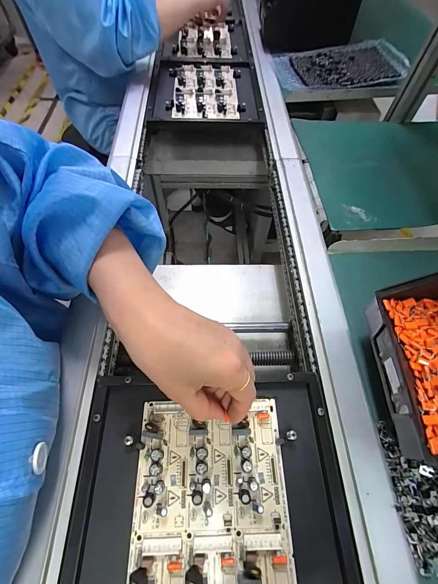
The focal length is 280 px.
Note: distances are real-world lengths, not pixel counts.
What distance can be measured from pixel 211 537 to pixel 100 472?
0.115m

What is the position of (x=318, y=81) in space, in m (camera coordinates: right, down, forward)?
(0.220, -0.468, 0.618)

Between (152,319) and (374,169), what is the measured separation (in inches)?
19.64

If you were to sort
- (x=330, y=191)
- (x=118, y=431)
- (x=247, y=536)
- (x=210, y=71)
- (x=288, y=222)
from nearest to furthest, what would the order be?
(x=247, y=536) → (x=118, y=431) → (x=288, y=222) → (x=330, y=191) → (x=210, y=71)

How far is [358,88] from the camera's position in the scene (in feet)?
1.988

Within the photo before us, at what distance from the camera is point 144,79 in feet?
2.017

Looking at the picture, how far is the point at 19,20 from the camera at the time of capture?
1.753m

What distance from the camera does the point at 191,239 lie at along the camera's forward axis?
4.187 feet

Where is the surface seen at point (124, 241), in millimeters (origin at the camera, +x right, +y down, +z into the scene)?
(-91, -49, 267)

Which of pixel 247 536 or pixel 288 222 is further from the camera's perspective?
pixel 288 222

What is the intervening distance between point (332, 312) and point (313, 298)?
0.092 feet

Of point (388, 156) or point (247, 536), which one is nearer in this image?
point (247, 536)

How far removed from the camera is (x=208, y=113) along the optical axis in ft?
1.882

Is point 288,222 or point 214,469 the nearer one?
point 214,469

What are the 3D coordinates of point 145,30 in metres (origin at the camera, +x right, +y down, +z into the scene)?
(-0.135, -0.479, 0.509)

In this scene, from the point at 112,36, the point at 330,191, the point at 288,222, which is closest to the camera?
the point at 288,222

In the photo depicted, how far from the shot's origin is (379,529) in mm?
236

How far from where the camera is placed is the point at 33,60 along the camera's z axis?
6.168ft

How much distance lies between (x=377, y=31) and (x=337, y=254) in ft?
2.605

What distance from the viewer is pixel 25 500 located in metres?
0.185

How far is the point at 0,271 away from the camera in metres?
0.230

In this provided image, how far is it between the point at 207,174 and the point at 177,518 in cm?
66.6

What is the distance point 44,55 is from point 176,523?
97.4 cm
